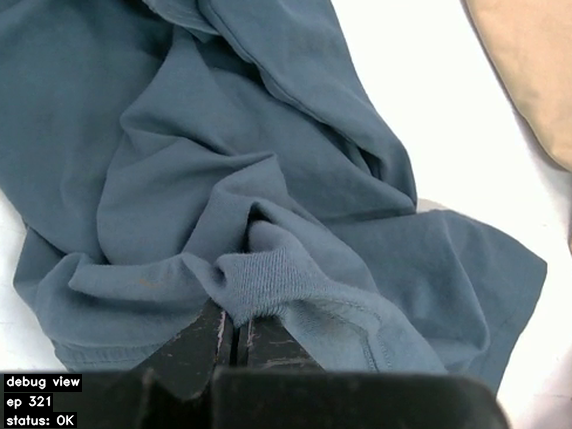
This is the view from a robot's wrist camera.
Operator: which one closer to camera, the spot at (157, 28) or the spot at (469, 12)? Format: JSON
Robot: {"result": "spot at (157, 28)"}
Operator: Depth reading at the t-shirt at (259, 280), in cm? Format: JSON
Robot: {"result_cm": 11.7}
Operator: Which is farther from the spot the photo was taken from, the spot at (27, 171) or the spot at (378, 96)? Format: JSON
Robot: {"result": "spot at (378, 96)"}
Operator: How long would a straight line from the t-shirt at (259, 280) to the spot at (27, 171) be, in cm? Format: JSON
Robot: {"result_cm": 19.8}
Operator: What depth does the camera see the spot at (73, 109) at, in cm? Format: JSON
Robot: {"result_cm": 25.5}
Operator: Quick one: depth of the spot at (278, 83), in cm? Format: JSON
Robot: {"result_cm": 25.5}
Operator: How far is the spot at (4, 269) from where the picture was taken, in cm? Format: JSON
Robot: {"result_cm": 26.4}
